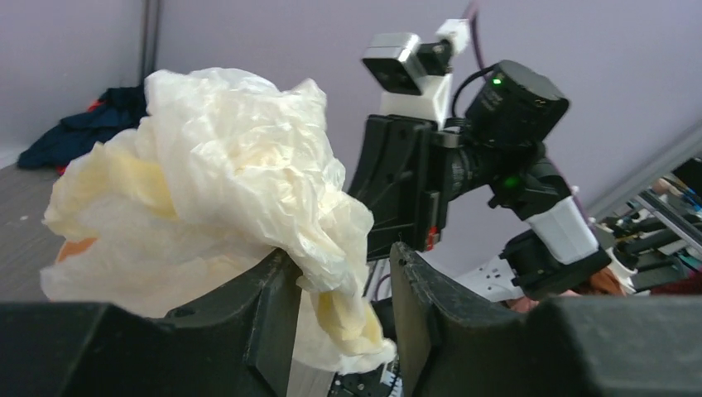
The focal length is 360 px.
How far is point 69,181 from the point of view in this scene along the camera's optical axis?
14.3 cm

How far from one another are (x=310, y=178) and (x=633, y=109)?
72.1cm

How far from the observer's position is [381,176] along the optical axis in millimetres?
259

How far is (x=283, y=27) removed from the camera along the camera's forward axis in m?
0.722

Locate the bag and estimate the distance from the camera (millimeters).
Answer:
[215, 165], 118 millimeters

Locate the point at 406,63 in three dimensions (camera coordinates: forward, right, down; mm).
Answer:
(239, 38, -92)

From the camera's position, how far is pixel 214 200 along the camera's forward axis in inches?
4.63

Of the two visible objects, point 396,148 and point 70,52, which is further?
point 70,52

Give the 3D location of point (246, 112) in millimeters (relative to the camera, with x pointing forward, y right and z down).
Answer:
(133, -39, -33)

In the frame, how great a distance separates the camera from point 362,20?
2.198 ft

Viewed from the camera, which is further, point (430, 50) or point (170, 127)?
point (430, 50)

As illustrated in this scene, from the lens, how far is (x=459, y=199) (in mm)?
824

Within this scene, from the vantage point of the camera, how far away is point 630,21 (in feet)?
1.812

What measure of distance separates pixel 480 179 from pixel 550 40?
1.418ft

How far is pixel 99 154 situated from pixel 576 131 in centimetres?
75.3

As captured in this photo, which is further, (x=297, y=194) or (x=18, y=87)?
(x=18, y=87)

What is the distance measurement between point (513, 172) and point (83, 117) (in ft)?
2.731

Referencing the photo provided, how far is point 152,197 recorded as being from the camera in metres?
0.130
